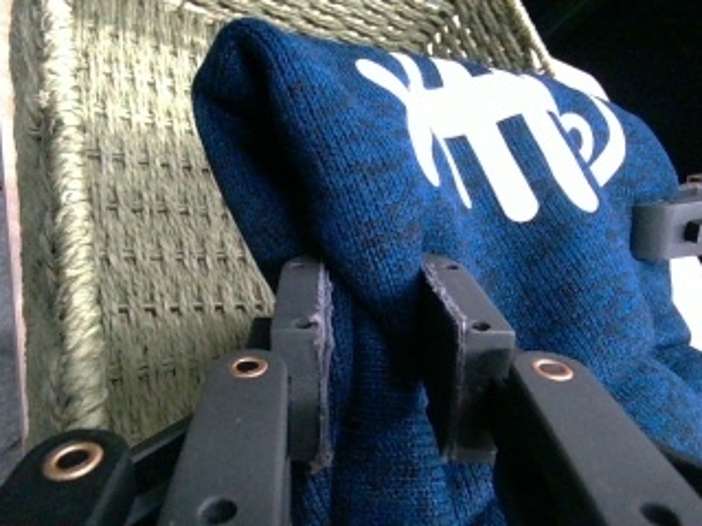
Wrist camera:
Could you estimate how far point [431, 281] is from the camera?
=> 4 in
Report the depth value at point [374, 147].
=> 4 in
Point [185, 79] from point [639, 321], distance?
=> 10 in
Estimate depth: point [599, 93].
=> 29 in
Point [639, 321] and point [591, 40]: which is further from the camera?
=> Point [591, 40]
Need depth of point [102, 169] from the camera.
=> 8 in
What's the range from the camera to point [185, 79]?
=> 10 in
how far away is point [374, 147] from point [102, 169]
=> 7 in
